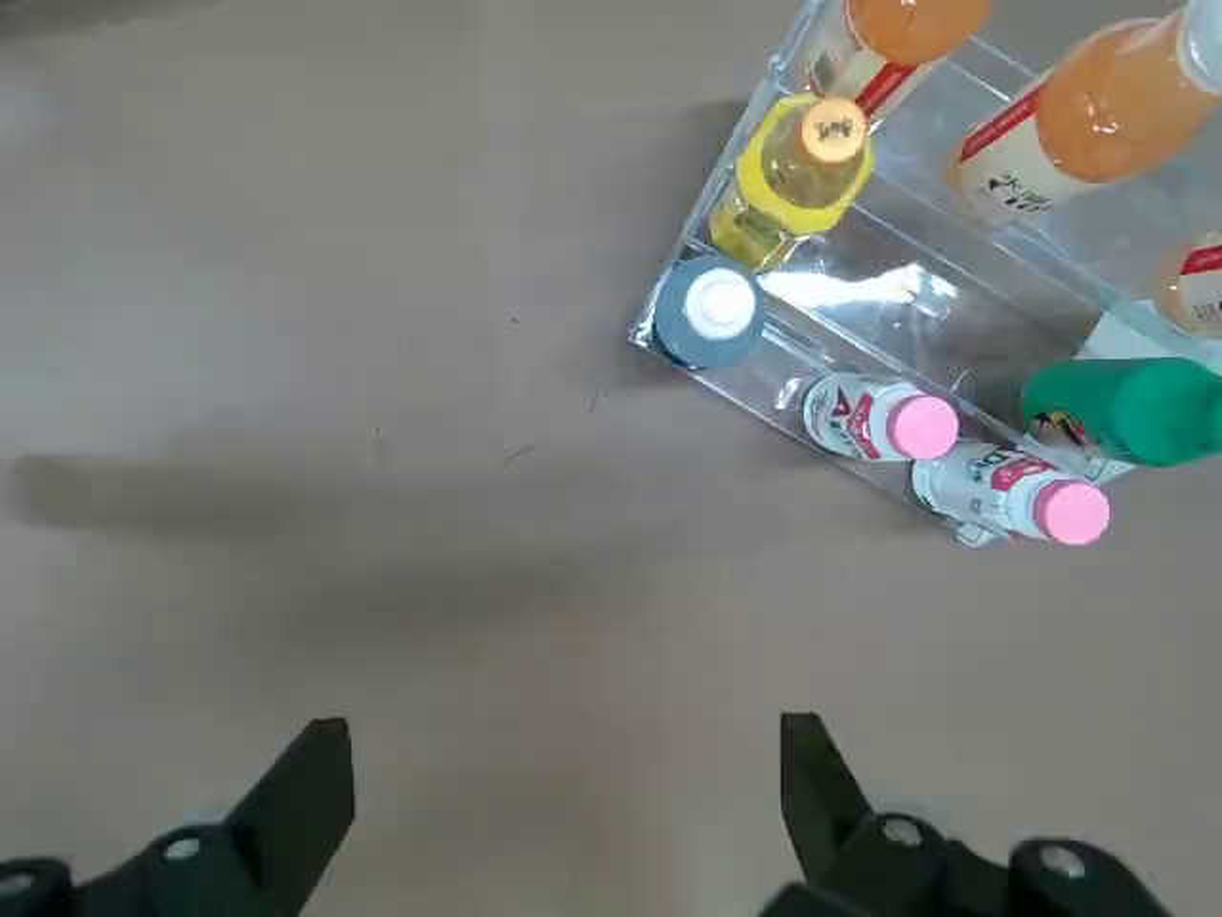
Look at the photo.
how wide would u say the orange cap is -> Approx. 1.1in.
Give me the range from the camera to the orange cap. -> Approx. 12.7in.
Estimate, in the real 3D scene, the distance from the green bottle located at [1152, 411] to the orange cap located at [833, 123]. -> Approx. 10.3in.
